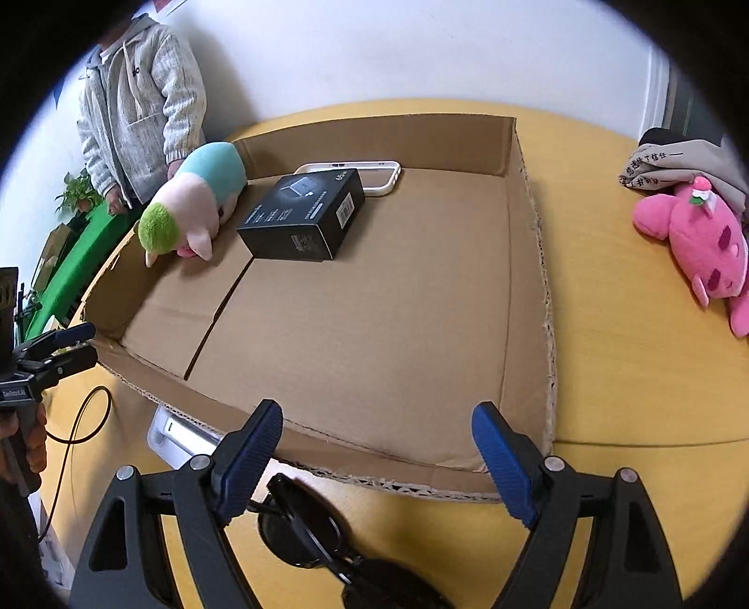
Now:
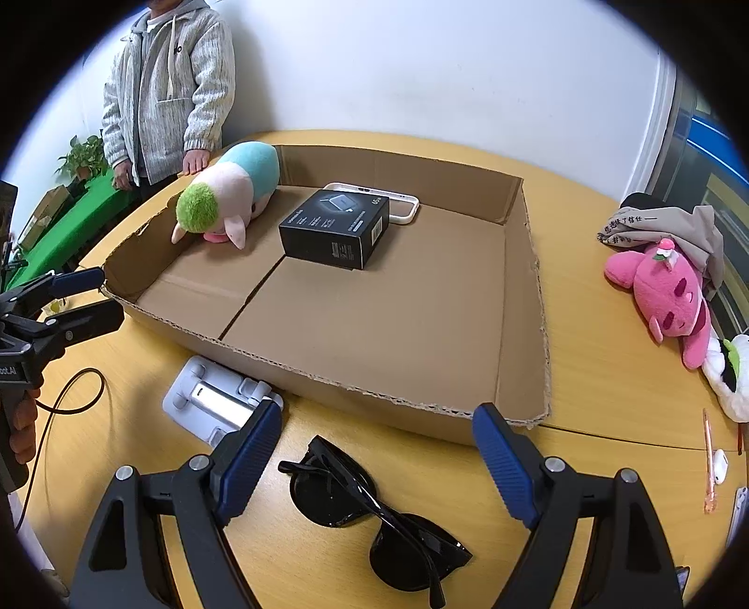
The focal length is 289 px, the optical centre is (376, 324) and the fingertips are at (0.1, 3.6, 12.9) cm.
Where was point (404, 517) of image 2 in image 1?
[376, 565]
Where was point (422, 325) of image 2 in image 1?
[402, 320]
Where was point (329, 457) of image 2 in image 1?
[292, 498]
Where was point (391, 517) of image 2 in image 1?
[361, 561]
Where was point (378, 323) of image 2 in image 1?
[349, 324]
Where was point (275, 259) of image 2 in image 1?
[243, 264]
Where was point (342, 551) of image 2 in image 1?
[312, 591]
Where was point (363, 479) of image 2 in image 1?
[333, 520]
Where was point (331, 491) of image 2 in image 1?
[298, 531]
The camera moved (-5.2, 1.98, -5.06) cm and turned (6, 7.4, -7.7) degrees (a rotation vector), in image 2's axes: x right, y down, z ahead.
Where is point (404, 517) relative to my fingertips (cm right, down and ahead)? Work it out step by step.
Same point in image 1: (376, 565)
Lens distortion: too large to triangulate
Depth ≈ 15.5 cm
Right of the camera ≈ 1.8 cm
Down from the camera ≈ 12.4 cm
From the fingertips = (right, down, depth) - fingertips = (1.8, 12.4, 15.5) - (0.1, 3.6, 12.9) = (1.7, 8.8, 2.6) cm
Would closing now pinch that exact spot? no
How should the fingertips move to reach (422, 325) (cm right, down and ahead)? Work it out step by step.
Same point in image 1: (402, 320)
Lens distortion: small
Without the rotation = (402, 320) rotated by (-6, -7.4, 7.7) degrees = (363, 351)
Disparity in x = 363 - 422 = -59 px
Pixels from centre = 363 - 376 = -13 px
Depth = (focal length · move right - pixels from centre · move ahead) / disparity = (289 · (-5.2) - (-13) · (-5.06)) / (-59) = (-1502.8 - 65.78) / (-59) = -1568.58 / (-59) = 26.6 cm
Right of the camera = (x - centre x) · depth / focal length = (422 - 376) · 26.6 / 289 = 4.2 cm
Down from the camera = (y - centre y) · depth / focal length = (325 - 324) · 26.6 / 289 = 0.1 cm
From the fingertips = (right, down, depth) - fingertips = (4.2, 0.1, 26.6) - (0.1, 3.6, 12.9) = (4.1, -3.5, 13.7) cm
Would closing now pinch that exact spot? no
